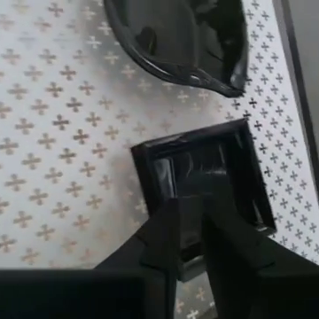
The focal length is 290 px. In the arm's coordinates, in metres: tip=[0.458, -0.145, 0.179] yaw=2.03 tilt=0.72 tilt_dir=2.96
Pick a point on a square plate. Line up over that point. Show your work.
Square plate: pixel (206, 181)
Spot straight below the gripper: (141, 213)
Offset right in the image ≈ 0.028 m
Offset up in the image ≈ 0.016 m
Image right, in the arm's axes = (cos(yaw), sin(yaw)) = (cos(2.03), sin(2.03)) = (-0.443, 0.896)
Image up, in the arm's axes = (-sin(yaw), cos(yaw)) = (-0.896, -0.443)
Move = offset right × image right + offset up × image up = 0.028 × (-0.443, 0.896) + 0.016 × (-0.896, -0.443) = (-0.027, 0.018) m
Goal = tip + move = (0.458, -0.145) + (-0.027, 0.018) = (0.431, -0.127) m
Distance to move = √((-0.027)² + 0.018²) = 0.032 m
Lined up to begin with (within 0.02 m)? 0.032 ≥ 0.02, so no
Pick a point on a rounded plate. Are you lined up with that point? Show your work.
Rounded plate: pixel (176, 40)
Spot straight below the gripper: (141, 213)
Offset right in the image ≈ 0.009 m
Offset up in the image ≈ 0.090 m
Image right, in the arm's axes = (cos(yaw), sin(yaw)) = (cos(2.03), sin(2.03)) = (-0.443, 0.896)
Image up, in the arm's axes = (-sin(yaw), cos(yaw)) = (-0.896, -0.443)
Move = offset right × image right + offset up × image up = 0.009 × (-0.443, 0.896) + 0.090 × (-0.896, -0.443) = (-0.085, -0.032) m
Goal = tip + move = (0.458, -0.145) + (-0.085, -0.032) = (0.373, -0.177) m
Distance to move = √((-0.085)² + (-0.032)²) = 0.091 m
Lined up (within 0.02 m)? 0.091 ≥ 0.02, so no
